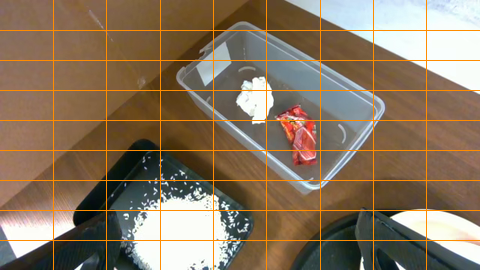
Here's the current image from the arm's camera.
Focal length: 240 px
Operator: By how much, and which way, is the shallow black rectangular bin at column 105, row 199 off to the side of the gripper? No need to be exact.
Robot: left: 10 in
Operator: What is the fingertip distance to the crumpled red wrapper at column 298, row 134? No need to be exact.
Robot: 14 in
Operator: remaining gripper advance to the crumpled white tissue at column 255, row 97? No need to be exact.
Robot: 15 in
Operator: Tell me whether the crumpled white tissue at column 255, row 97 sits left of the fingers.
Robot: no
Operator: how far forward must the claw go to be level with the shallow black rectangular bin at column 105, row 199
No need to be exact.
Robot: 11 in
